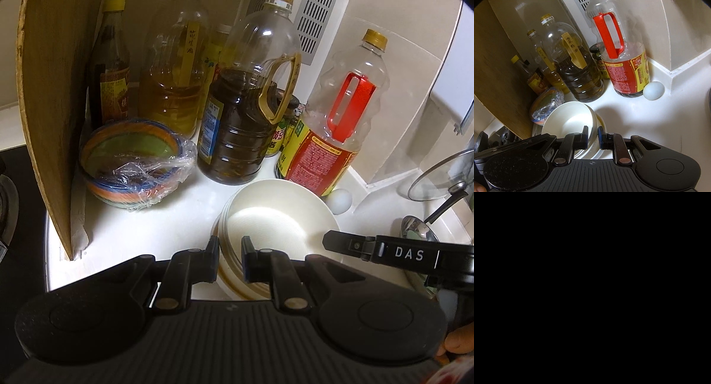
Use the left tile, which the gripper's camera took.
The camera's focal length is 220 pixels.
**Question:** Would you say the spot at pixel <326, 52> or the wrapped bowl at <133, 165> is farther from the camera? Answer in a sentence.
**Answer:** Of the two, the spot at pixel <326, 52> and the wrapped bowl at <133, 165>, the farther is the spot at pixel <326, 52>.

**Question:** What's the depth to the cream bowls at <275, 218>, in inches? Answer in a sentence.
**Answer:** The estimated depth of the cream bowls at <275, 218> from the camera is 8.7 in.

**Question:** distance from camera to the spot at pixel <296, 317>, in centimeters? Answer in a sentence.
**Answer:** The spot at pixel <296, 317> is at a depth of 5.2 cm.

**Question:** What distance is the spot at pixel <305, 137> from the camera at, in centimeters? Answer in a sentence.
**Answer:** The distance from the camera to the spot at pixel <305, 137> is 30.1 cm.

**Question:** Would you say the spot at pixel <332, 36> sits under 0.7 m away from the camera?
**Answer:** Yes

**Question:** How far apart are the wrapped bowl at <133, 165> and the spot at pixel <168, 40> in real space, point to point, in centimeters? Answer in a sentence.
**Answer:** The distance of the wrapped bowl at <133, 165> from the spot at pixel <168, 40> is about 19.3 cm.

